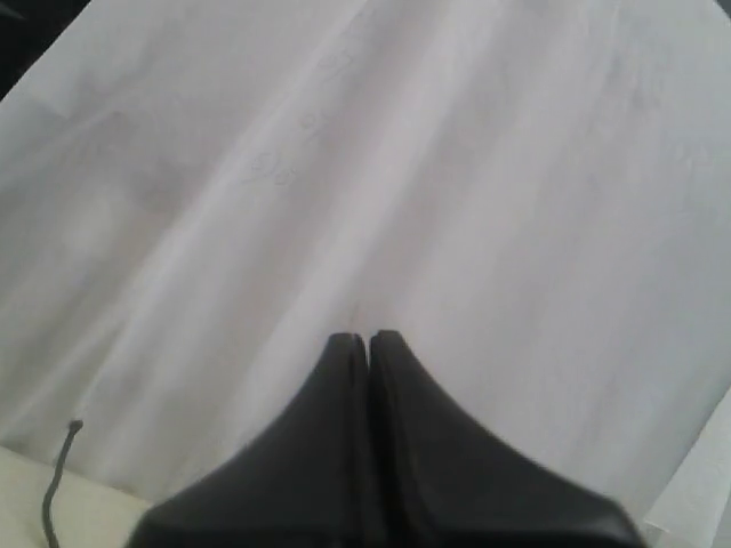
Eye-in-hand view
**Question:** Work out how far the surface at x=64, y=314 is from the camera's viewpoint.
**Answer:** 586 millimeters

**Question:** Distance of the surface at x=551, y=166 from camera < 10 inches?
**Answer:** no

